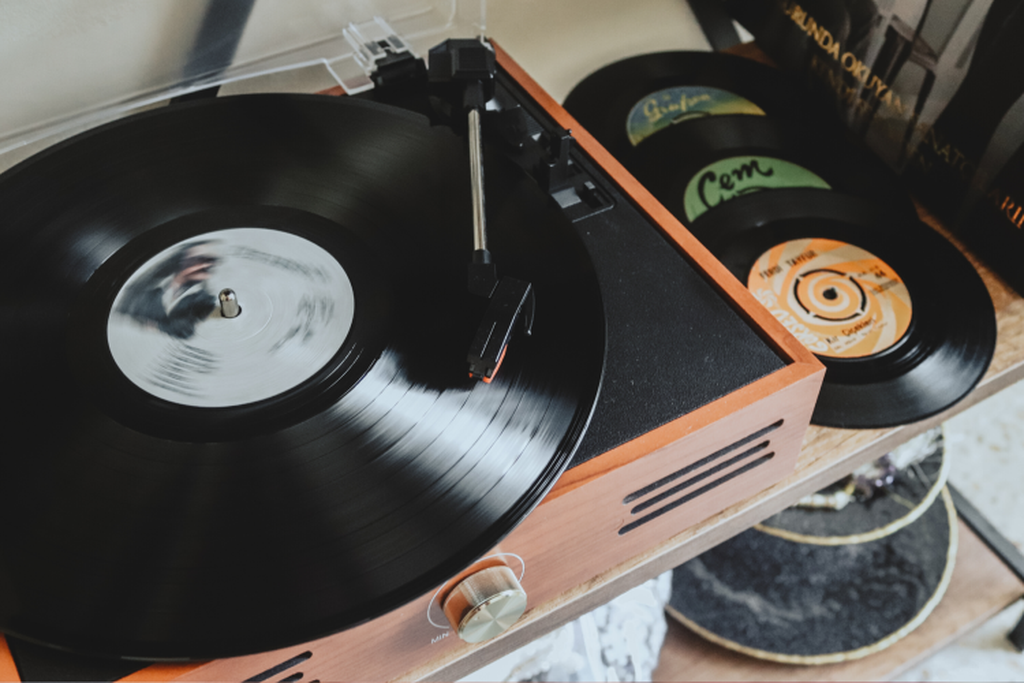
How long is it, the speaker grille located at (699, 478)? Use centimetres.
I'd guess 8.5 centimetres.
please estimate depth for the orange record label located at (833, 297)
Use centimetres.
Somewhere near 59.8 centimetres.
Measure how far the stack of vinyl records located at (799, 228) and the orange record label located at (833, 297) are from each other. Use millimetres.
About 43 millimetres.
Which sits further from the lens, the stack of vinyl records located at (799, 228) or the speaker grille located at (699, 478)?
My answer is the stack of vinyl records.
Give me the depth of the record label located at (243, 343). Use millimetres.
Roughly 490 millimetres from the viewpoint.
